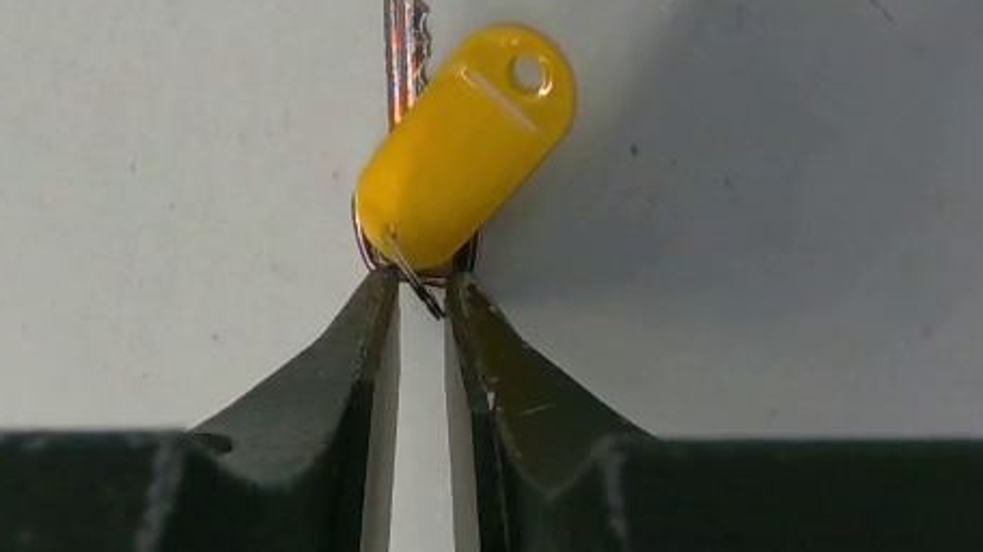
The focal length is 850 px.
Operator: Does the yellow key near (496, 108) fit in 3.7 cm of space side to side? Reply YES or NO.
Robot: YES
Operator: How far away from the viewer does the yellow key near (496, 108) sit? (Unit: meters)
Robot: Looks like 0.134 m.
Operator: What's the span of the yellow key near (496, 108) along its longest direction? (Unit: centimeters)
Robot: I'd say 4.7 cm.
